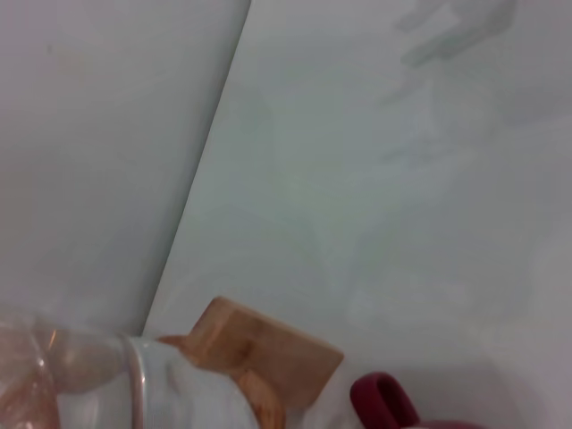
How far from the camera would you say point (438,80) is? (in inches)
around 16 inches

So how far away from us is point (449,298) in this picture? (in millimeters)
around 337 millimeters

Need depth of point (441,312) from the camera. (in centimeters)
around 34 centimeters

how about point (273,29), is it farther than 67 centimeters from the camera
nope

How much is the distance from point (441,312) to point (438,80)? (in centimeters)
around 17 centimeters

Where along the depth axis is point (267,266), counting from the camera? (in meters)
around 0.41 meters

